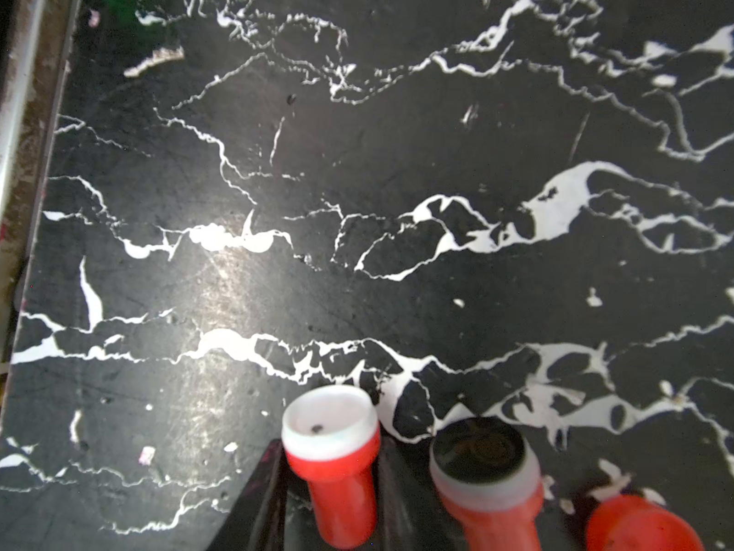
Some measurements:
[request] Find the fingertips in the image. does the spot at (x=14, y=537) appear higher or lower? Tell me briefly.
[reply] In the image, the spot at (x=14, y=537) appears lower than the fingertips.
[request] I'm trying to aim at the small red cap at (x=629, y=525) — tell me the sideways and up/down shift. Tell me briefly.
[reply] Shift it 8.5 centimetres right and 1.0 centimetres down.
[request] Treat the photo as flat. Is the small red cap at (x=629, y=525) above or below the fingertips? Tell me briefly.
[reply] In the photo, the small red cap at (x=629, y=525) is below the fingertips.
